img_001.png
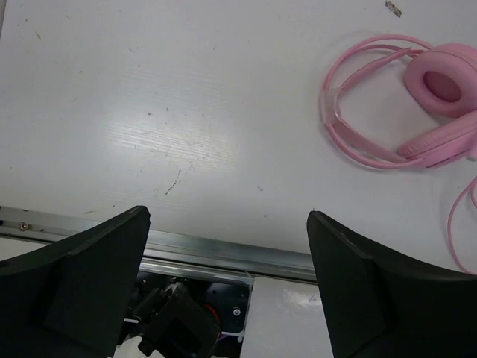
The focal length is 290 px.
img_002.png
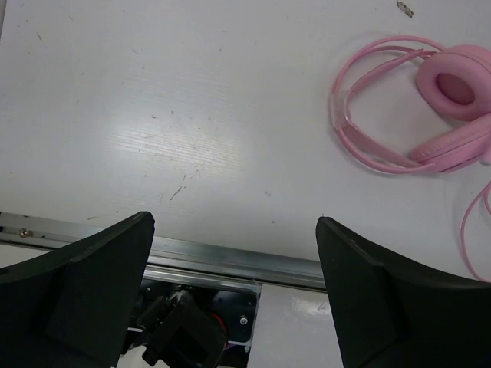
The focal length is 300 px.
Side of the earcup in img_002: right.
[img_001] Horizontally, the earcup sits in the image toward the right.
